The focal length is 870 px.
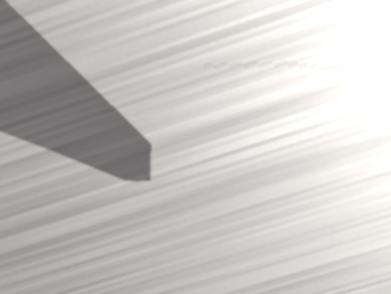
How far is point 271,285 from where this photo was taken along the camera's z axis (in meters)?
0.16

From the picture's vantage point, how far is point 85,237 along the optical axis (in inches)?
5.97

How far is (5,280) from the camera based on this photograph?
154mm

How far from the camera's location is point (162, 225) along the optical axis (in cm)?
15.2

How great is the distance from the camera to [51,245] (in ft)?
0.50

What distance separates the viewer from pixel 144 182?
0.485ft

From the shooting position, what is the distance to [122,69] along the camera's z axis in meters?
0.14
